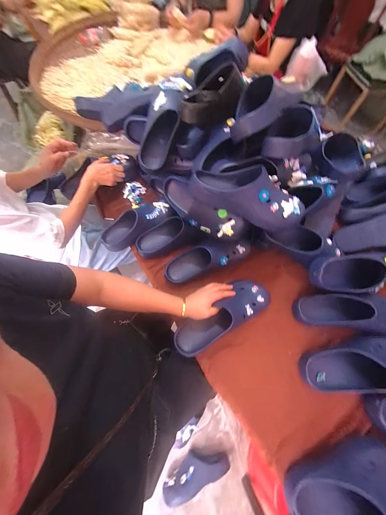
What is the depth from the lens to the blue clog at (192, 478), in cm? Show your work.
Opposite edges: (163, 497), (225, 452)
Real size parallel to the image plane ~ 34.2 cm
Apparent size = sqrt((225 - 163)**2 + (497 - 452)**2) = 77 px
Focal length ~ 180 px
Depth = focal length * real size / apparent size = 180 * 34.2 / 77 = 79.9 cm
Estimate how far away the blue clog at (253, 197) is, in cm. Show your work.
Opposite edges: (193, 172), (301, 219)
Real size parallel to the image plane ~ 29.4 cm
Apparent size = sqrt((301 - 193)**2 + (219 - 172)**2) = 118 px
Depth = focal length * real size / apparent size = 180 * 29.4 / 118 = 44.8 cm
